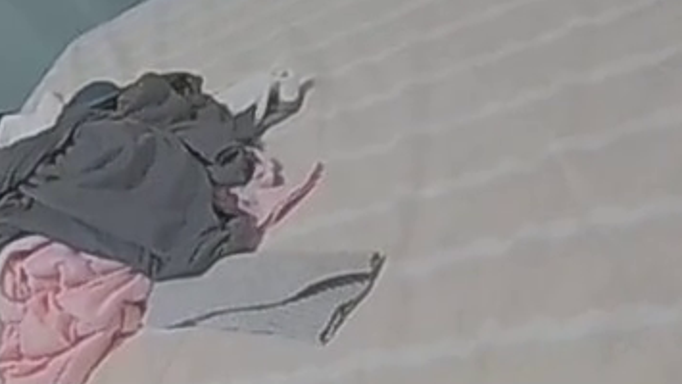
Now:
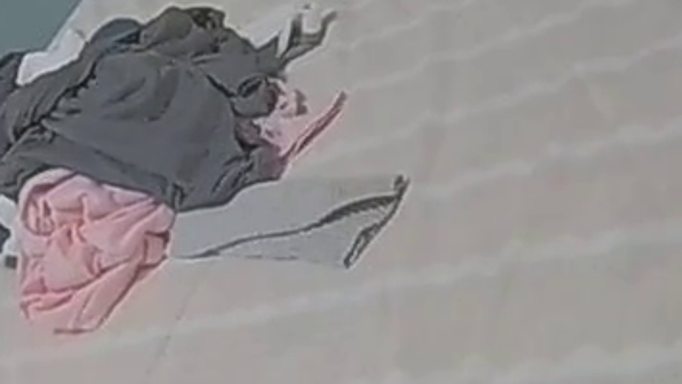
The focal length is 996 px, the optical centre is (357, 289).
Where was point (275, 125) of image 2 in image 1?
[252, 195]
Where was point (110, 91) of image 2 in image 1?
[87, 158]
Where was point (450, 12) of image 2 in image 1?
[427, 84]
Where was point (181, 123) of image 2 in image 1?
[158, 192]
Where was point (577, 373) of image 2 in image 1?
out of view
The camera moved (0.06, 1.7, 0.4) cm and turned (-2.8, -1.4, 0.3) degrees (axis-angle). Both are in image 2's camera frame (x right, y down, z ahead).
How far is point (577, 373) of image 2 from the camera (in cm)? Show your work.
Match in image 1: out of view, so can't triangulate
Estimated depth ≈ 44.7 cm
